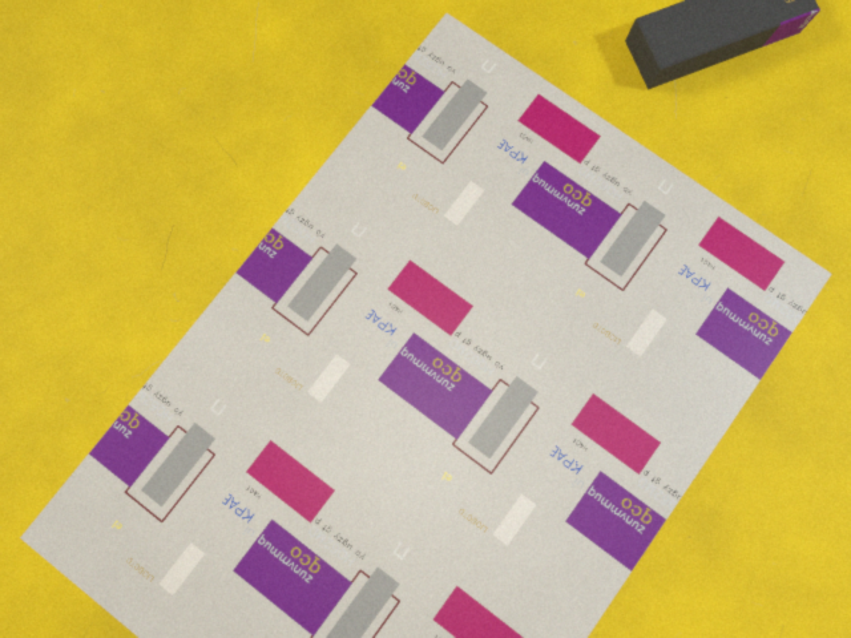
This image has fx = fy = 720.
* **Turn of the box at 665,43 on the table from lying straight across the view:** 21 deg
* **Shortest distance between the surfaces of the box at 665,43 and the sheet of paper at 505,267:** 24 mm
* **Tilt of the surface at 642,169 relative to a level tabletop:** 0 deg
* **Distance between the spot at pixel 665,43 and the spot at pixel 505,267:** 120 mm
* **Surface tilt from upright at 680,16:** 90 deg
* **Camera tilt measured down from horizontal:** 80 deg
